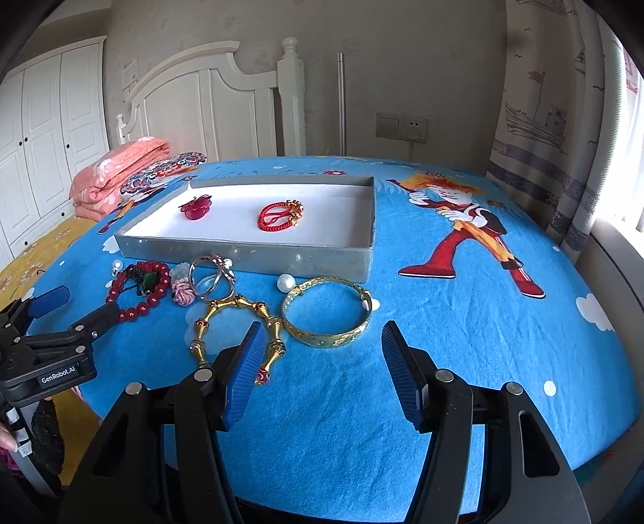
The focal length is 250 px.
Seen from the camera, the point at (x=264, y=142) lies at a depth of 88.1 cm.
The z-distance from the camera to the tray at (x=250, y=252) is 18.9 cm.
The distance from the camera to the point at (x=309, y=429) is 10.4 cm.
